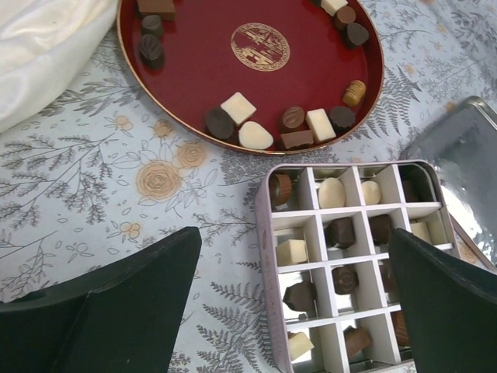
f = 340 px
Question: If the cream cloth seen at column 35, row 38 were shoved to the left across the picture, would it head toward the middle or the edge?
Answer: the edge

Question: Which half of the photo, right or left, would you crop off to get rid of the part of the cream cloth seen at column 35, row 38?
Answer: left

